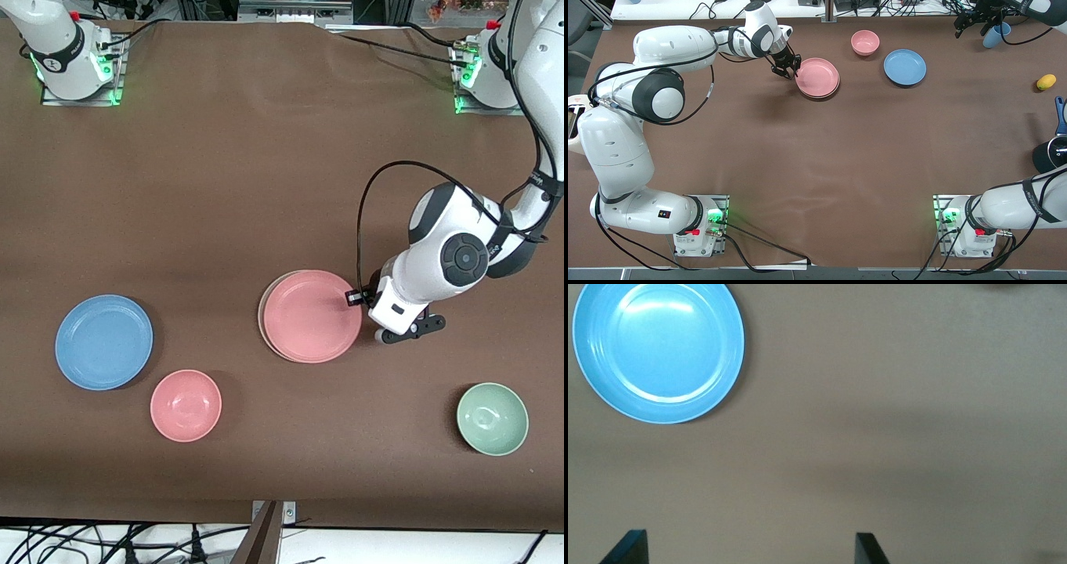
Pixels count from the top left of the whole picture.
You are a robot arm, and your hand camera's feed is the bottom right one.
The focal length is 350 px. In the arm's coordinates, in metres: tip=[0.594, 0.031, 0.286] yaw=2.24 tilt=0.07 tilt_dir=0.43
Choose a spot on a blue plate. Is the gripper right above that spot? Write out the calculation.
Blue plate: pixel (658, 336)
Going straight down, the gripper lands at: (770, 419)
Offset right in the image ≈ -0.133 m
Offset up in the image ≈ 0.104 m
Image right, in the arm's axes = (cos(yaw), sin(yaw)) = (cos(2.24), sin(2.24)) = (-0.620, 0.784)
Image up, in the arm's axes = (-sin(yaw), cos(yaw)) = (-0.784, -0.620)
Move = offset right × image right + offset up × image up = -0.133 × (-0.620, 0.784) + 0.104 × (-0.784, -0.620) = (0.001, -0.169) m
Target = tip + move = (0.594, 0.031) + (0.001, -0.169) = (0.595, -0.138) m
Distance to move = √(0.001² + (-0.169)²) = 0.169 m
Lined up (within 0.02 m)? 0.169 ≥ 0.02, so no
